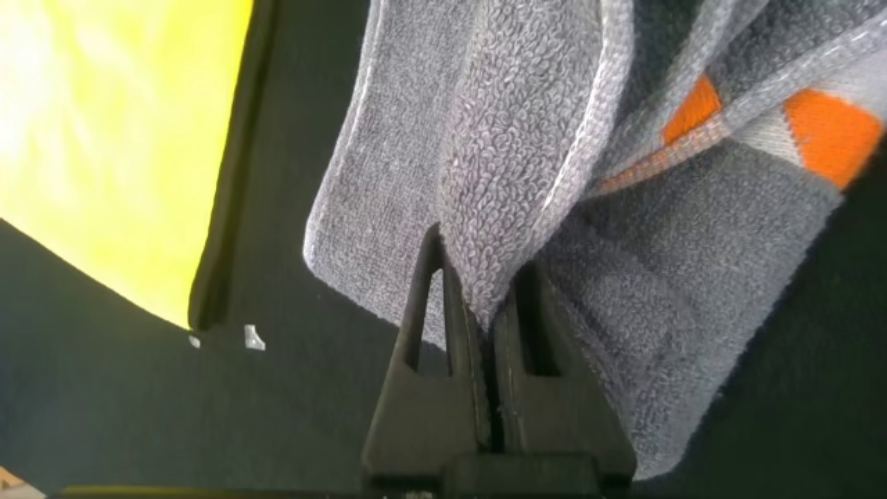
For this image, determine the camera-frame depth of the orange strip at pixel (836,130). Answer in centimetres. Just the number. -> 11.5
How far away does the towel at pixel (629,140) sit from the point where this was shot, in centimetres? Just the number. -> 12.5
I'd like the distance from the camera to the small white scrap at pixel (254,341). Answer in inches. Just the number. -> 9.7
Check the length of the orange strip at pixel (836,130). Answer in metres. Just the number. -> 0.025
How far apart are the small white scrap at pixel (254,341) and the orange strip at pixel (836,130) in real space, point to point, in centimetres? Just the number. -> 25.5
